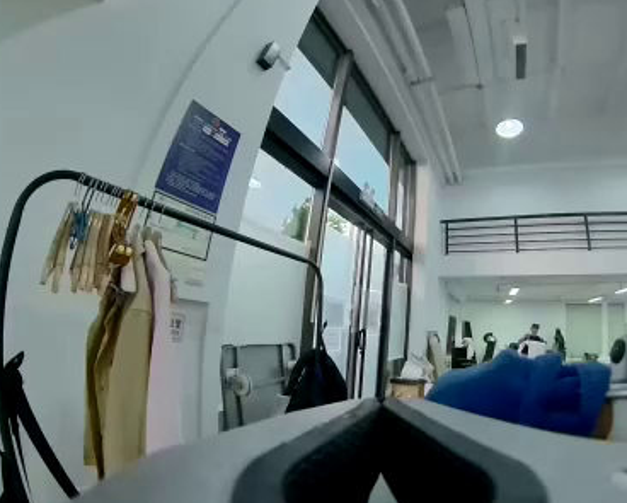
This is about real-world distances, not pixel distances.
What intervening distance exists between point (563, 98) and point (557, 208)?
2.194 meters

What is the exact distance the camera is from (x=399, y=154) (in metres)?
4.131

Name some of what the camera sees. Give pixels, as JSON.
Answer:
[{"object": "coat rack", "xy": [0, 289]}]

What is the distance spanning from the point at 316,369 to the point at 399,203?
11.816 ft

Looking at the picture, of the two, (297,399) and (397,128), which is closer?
(297,399)

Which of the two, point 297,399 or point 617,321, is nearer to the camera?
point 297,399

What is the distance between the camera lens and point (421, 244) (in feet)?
13.704

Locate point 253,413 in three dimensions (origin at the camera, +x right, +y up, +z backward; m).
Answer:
(-0.447, -1.048, -1.549)

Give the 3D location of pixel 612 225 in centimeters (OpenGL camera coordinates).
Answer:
(575.0, 72.0, -292.0)

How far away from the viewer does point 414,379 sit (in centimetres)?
318.2

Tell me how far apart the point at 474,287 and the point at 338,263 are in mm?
3945

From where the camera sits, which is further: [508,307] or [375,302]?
[508,307]

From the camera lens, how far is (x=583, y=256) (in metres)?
3.198

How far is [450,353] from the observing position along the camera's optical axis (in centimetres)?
463.7

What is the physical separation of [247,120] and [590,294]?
682.8 cm

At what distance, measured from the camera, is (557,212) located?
3.649 metres

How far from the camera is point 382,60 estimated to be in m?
2.881

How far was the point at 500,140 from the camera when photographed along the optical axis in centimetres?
422.6
